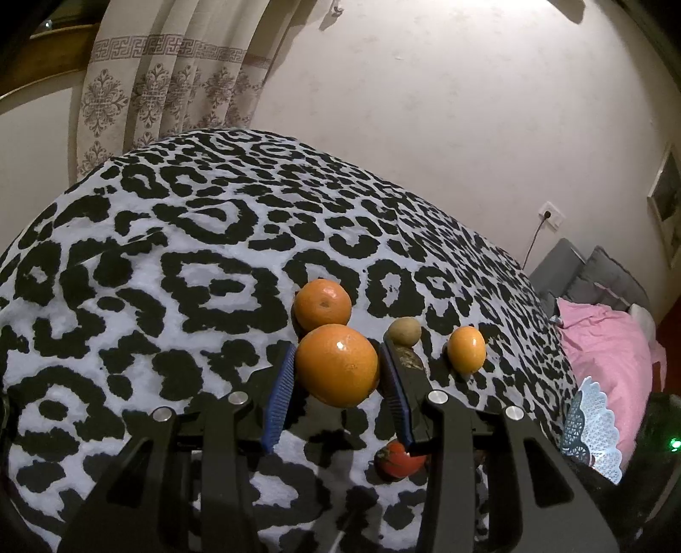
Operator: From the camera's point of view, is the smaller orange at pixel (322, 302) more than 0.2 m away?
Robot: nope
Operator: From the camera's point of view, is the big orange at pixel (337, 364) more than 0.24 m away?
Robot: nope
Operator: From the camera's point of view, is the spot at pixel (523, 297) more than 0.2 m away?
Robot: yep
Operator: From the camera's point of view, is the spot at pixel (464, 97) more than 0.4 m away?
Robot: yep
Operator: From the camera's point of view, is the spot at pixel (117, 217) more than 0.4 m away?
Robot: nope
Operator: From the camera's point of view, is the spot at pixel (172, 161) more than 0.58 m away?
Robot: nope
